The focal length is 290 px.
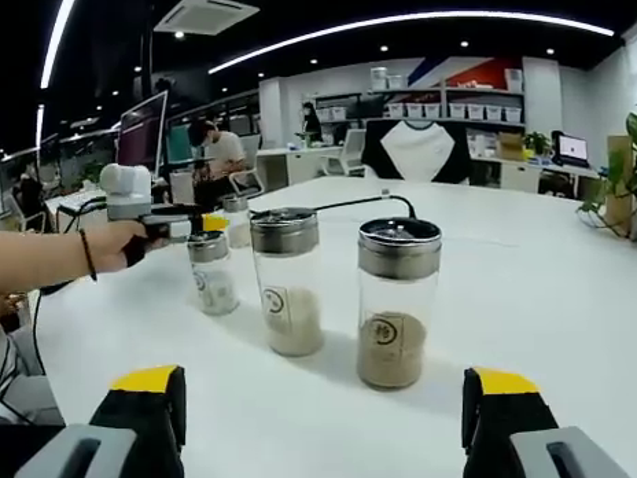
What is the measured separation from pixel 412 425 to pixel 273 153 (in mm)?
3826

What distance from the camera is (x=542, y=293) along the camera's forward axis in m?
0.283

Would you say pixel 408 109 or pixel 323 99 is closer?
pixel 408 109

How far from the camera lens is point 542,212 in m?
0.620

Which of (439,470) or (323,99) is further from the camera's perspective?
(323,99)

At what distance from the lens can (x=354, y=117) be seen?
373.4cm

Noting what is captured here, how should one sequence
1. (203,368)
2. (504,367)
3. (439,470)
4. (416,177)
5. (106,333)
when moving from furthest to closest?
1. (416,177)
2. (106,333)
3. (203,368)
4. (504,367)
5. (439,470)

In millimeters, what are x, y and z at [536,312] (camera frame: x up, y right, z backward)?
(-83, 246, -252)

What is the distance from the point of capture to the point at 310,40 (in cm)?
450.9

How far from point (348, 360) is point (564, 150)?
10.801ft

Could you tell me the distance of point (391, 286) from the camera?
0.543ft

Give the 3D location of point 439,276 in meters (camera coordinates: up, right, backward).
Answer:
(-0.050, 0.160, -0.357)

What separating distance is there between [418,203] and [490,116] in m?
4.405

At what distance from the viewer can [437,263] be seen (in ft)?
0.543

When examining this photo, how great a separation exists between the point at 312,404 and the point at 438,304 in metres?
0.184

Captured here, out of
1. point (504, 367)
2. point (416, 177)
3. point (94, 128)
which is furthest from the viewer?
point (94, 128)

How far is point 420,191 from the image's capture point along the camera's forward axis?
0.885 metres

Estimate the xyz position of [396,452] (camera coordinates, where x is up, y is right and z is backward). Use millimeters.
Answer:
(-136, 49, -142)

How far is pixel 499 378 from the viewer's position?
84 millimetres

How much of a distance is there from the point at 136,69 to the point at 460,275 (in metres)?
5.138

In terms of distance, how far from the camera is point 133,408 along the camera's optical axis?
66 millimetres

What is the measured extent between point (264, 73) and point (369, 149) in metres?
5.965
